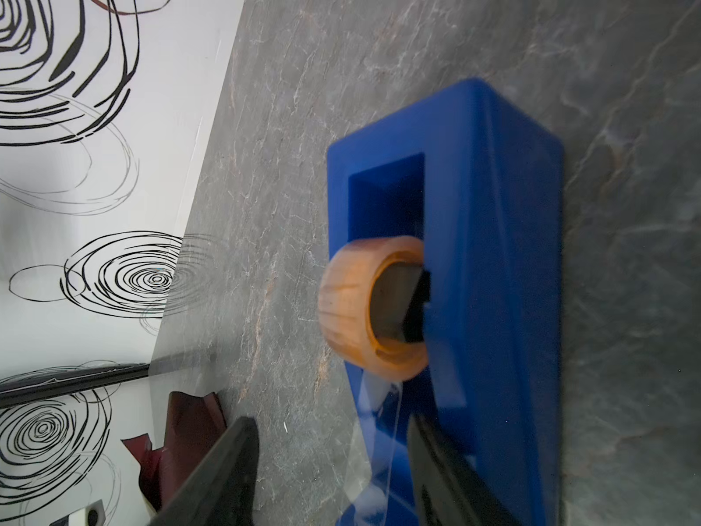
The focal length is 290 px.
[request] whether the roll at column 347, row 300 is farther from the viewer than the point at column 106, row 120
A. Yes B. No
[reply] B
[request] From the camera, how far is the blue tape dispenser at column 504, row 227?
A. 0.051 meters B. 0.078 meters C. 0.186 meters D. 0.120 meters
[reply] B
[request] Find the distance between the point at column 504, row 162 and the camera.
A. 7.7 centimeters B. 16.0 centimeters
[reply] A
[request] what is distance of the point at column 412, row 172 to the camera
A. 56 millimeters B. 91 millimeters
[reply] B
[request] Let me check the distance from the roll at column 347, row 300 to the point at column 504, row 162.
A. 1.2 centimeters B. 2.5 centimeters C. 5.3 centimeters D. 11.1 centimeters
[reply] C
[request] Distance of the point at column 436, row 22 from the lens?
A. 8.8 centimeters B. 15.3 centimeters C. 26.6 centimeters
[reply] B
